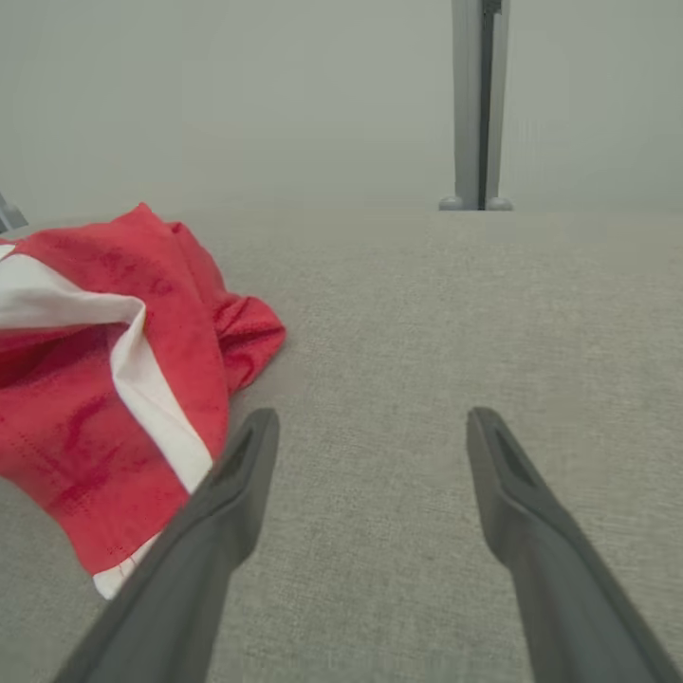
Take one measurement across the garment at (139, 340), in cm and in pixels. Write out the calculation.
Real size: about 14.3 cm
Endpoints: (8, 477), (214, 263)
Size in pixels = sqrt((214 - 8)^2 + (477 - 263)^2) = 297 px
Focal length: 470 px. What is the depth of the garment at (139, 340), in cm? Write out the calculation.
Depth = focal length * real size / size in pixels = 470 * 14.3 / 297 = 22.6 cm
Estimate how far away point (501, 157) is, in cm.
67.3
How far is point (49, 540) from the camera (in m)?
0.221
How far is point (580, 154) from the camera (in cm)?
63.6
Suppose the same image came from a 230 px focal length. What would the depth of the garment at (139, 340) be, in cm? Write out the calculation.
Depth = focal length * real size / size in pixels = 230 * 14.3 / 297 = 11.1 cm
